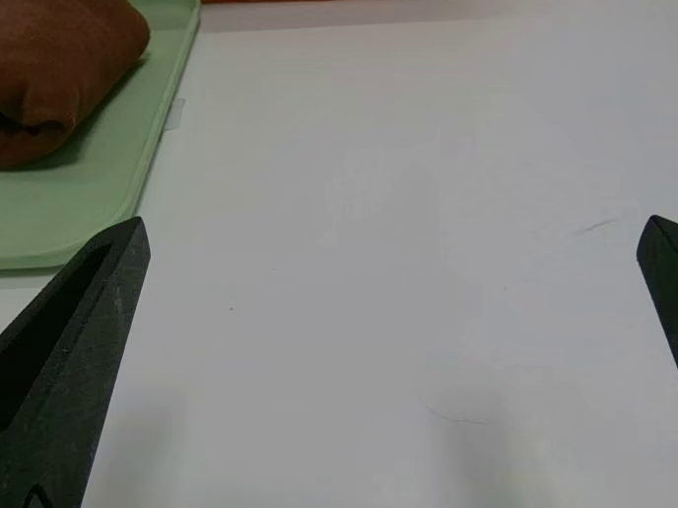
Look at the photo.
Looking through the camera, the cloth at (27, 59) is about 279 millimeters away.
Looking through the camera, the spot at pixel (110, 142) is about 322 millimeters away.
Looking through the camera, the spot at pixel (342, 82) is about 358 millimeters away.
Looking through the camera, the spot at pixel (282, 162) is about 304 millimeters away.
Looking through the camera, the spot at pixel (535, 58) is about 366 millimeters away.
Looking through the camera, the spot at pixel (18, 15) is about 293 millimeters away.
